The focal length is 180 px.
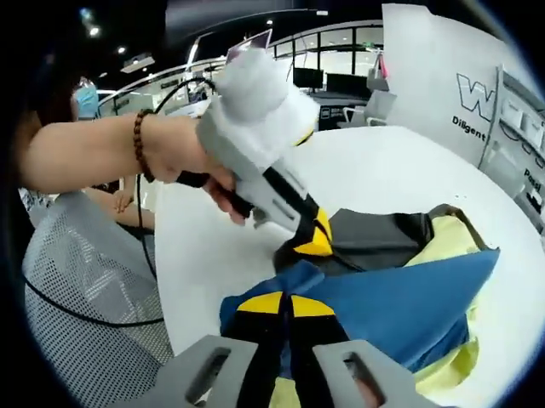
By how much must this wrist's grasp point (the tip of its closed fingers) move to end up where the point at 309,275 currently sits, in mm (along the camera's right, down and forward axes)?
(10, -6, 5)

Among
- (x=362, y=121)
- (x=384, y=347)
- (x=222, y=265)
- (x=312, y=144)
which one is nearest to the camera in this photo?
(x=384, y=347)

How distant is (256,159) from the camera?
112mm

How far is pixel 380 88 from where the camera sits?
1704mm

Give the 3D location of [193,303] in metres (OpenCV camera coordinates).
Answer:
(-0.096, 0.099, 0.162)

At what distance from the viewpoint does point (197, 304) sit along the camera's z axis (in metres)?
0.160

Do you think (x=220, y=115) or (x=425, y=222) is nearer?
(x=220, y=115)

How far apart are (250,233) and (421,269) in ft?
0.722

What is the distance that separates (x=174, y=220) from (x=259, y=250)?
16.2 centimetres

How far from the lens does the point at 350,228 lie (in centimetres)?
22.9

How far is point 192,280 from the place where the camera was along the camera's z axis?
0.184m

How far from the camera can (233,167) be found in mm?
120

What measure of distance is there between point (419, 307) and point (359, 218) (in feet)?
0.492

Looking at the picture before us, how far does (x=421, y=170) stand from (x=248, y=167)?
0.489 metres

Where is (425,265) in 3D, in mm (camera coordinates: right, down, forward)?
(163, 61, 151)

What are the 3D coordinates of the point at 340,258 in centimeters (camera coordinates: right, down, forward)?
(6.6, 5.3, 19.3)

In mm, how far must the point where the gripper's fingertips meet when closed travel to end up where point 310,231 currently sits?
59

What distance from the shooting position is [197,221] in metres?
0.259

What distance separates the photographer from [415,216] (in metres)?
0.209

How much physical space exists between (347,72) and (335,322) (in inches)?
165.19

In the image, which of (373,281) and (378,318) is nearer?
(378,318)

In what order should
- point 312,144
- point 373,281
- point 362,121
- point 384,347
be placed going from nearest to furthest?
point 384,347, point 373,281, point 312,144, point 362,121

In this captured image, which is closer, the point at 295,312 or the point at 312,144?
the point at 295,312

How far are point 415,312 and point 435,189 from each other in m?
0.338

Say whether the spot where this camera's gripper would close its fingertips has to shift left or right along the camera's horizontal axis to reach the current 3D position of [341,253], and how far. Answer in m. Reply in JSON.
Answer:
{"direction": "right", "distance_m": 0.058}

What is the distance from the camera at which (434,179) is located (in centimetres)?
34.3

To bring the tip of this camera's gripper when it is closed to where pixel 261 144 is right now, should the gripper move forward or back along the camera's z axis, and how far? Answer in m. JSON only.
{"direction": "back", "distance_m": 0.020}
